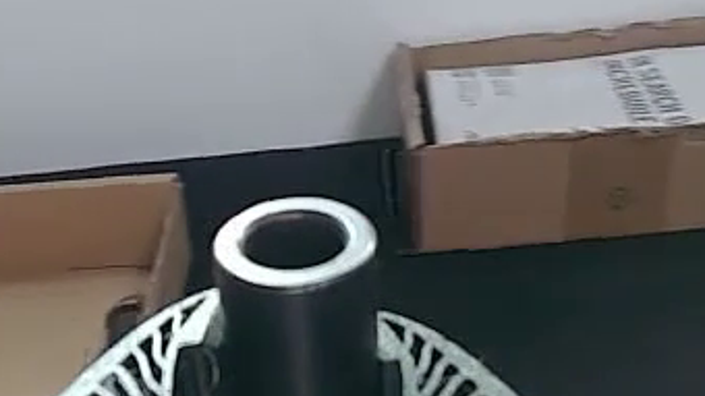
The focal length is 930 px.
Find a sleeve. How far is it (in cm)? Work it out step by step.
Position in the image: (293, 380)
Edge pixels: (207, 358), (375, 353)
Size in the image = sqrt((375 - 207)^2 + (358 - 353)^2) = 168 px
Physical size ≈ 2.2 cm
Depth = focal length * physical size / size in the image = 930 * 2.2 / 168 = 12.2 cm
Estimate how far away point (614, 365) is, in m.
0.339
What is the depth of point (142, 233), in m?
0.403
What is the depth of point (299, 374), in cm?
11.5
